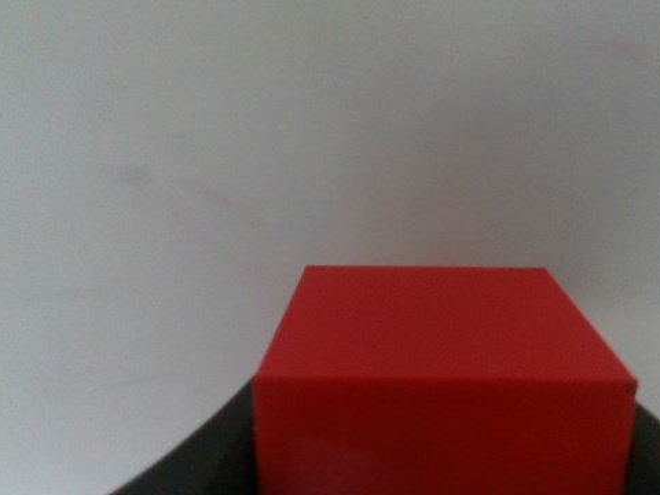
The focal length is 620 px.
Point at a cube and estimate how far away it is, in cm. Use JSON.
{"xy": [443, 378], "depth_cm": 9.2}
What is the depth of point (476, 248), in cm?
17.7
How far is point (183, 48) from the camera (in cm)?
16.8
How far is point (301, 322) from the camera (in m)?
0.113
